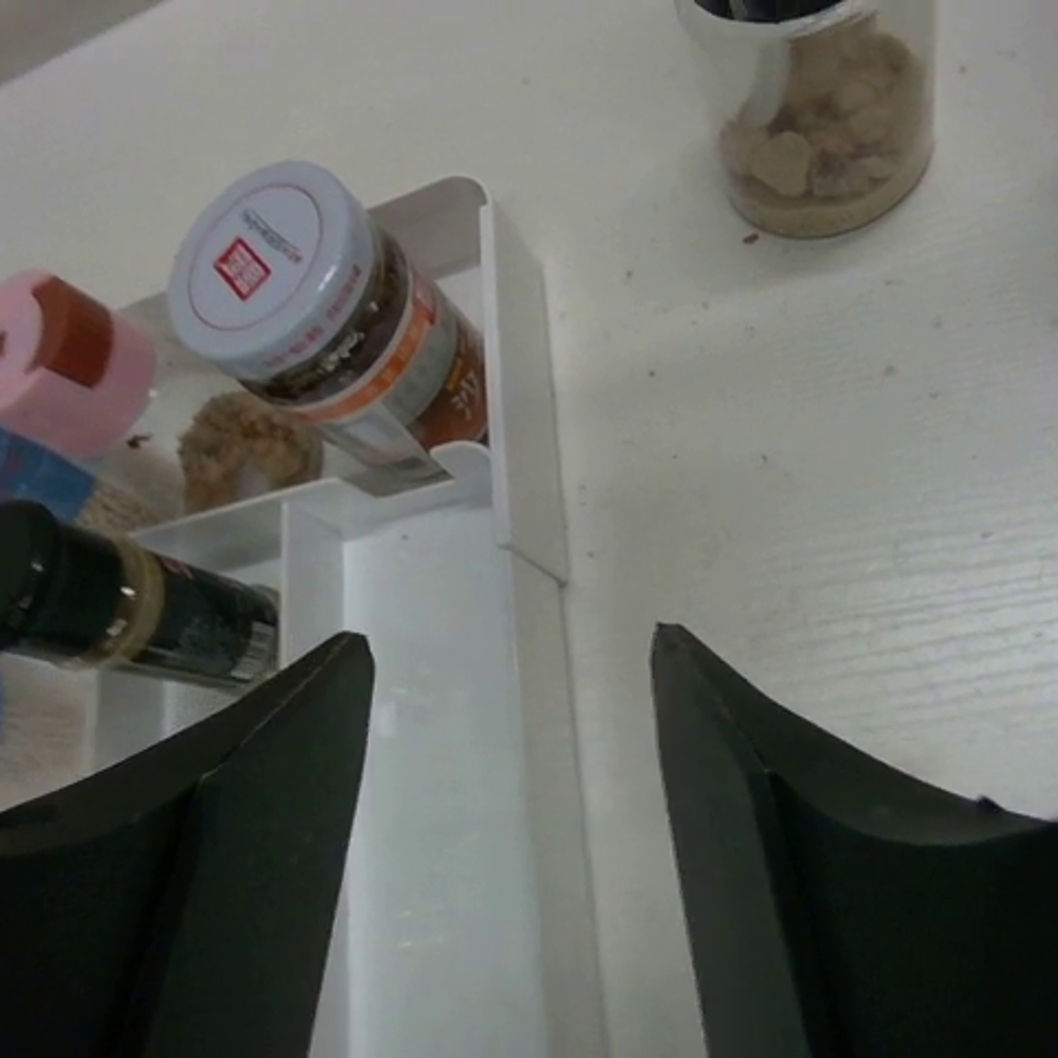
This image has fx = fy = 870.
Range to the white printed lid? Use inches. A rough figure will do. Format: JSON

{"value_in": 9}

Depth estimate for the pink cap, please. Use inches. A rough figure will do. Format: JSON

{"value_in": 9}

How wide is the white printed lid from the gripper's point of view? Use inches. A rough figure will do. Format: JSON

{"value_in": 2}

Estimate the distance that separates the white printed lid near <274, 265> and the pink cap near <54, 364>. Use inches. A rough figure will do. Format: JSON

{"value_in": 3}

